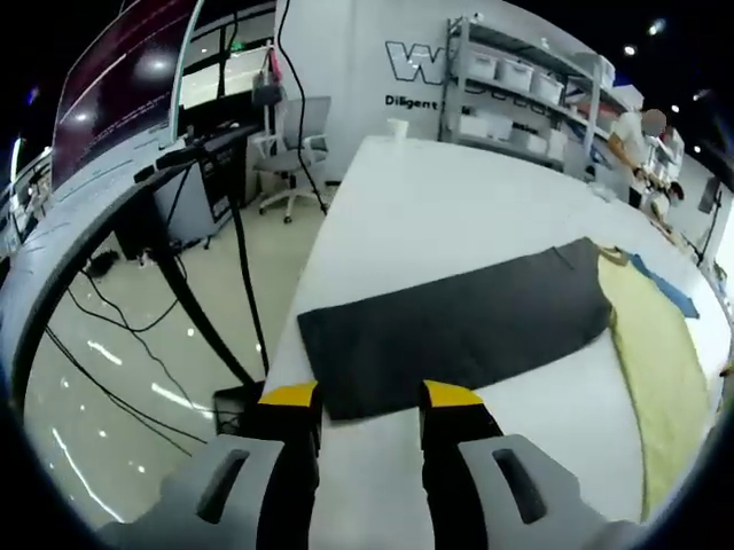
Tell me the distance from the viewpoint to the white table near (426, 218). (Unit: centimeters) 29.8 centimetres
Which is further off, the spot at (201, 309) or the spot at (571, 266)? the spot at (201, 309)
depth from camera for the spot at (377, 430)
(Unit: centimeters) 11.3 centimetres
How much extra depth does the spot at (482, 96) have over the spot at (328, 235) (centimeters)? 160.2 centimetres
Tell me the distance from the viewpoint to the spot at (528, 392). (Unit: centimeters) 12.5 centimetres
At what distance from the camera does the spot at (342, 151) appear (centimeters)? 230.9 centimetres
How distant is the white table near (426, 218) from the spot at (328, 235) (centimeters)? 12.6 centimetres
